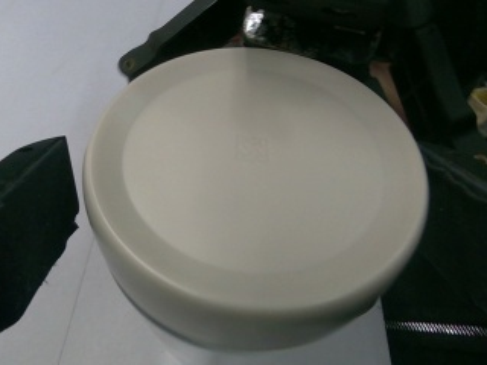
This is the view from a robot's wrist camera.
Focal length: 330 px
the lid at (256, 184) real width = 8 cm.
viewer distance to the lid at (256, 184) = 7 cm.
